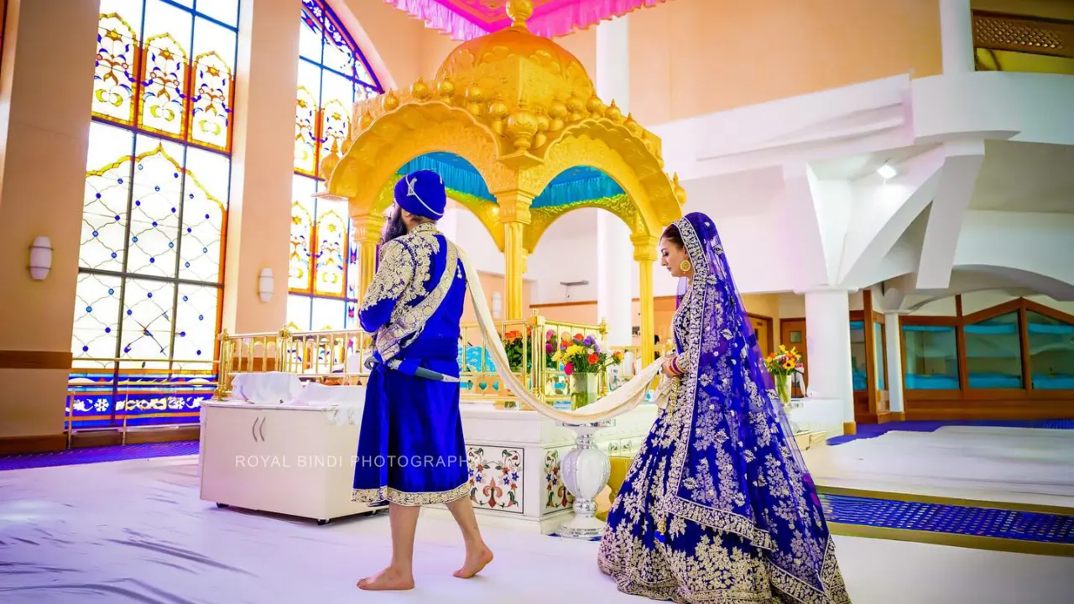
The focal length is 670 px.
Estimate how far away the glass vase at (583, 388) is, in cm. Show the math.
Edge pixels: (576, 372), (576, 409)
Actual size ≈ 23.6 cm
Apparent size = 409 - 372 = 37 px
Distance = focal length * actual size / apparent size = 670 * 23.6 / 37 = 427.4 cm
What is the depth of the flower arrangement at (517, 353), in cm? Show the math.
Edge pixels: (517, 330), (517, 371)
Actual size ≈ 27.6 cm
Apparent size = 371 - 330 = 41 px
Distance = focal length * actual size / apparent size = 670 * 27.6 / 41 = 451.0 cm
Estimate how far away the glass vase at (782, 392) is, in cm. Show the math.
Edge pixels: (782, 374), (782, 405)
Actual size ≈ 35.8 cm
Apparent size = 405 - 374 = 31 px
Distance = focal length * actual size / apparent size = 670 * 35.8 / 31 = 773.7 cm
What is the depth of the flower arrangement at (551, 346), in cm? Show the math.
Edge pixels: (552, 329), (550, 368)
Actual size ≈ 25.2 cm
Apparent size = sqrt((552 - 550)^2 + (368 - 329)^2) = 39 px
Distance = focal length * actual size / apparent size = 670 * 25.2 / 39 = 432.9 cm
